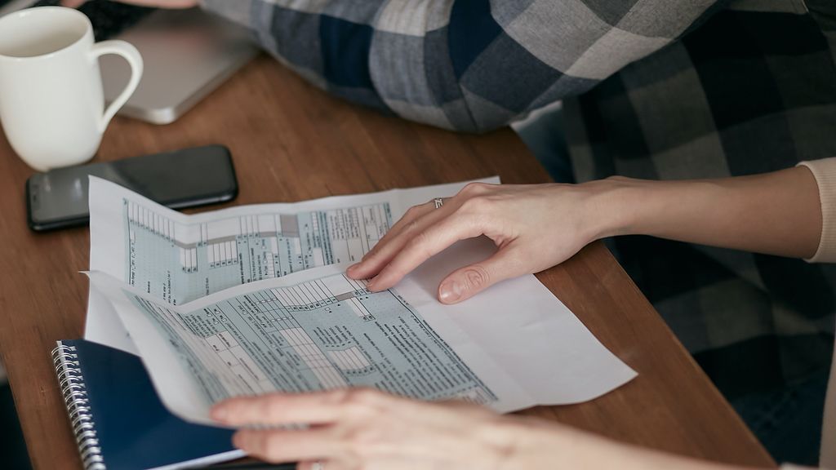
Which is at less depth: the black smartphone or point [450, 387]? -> Point [450, 387]
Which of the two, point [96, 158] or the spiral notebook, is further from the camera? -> Point [96, 158]
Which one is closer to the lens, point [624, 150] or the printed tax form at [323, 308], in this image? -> The printed tax form at [323, 308]
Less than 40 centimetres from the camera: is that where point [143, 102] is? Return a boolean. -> False
